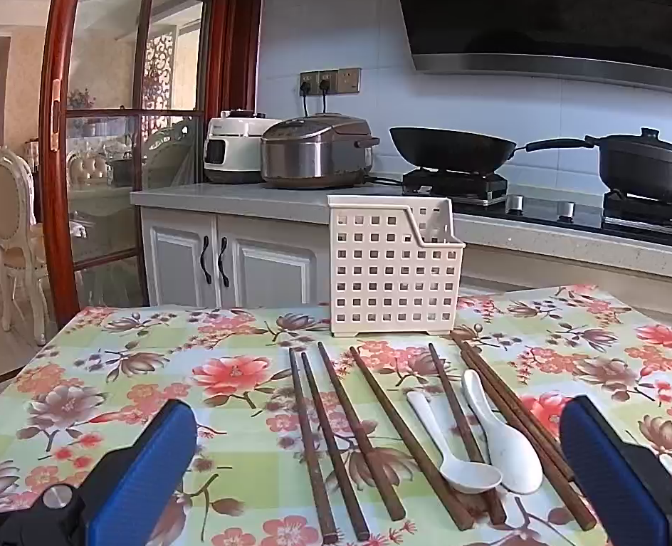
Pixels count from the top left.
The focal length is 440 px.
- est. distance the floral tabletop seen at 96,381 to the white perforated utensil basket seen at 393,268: 0.325 m
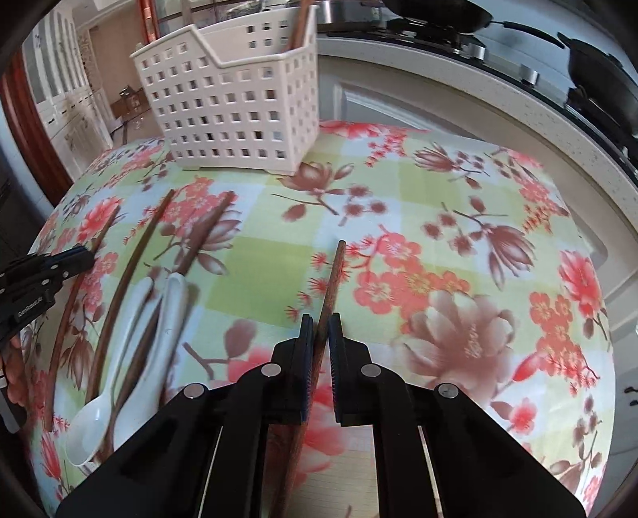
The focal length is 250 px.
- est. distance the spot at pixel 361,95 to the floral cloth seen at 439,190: 0.359 m
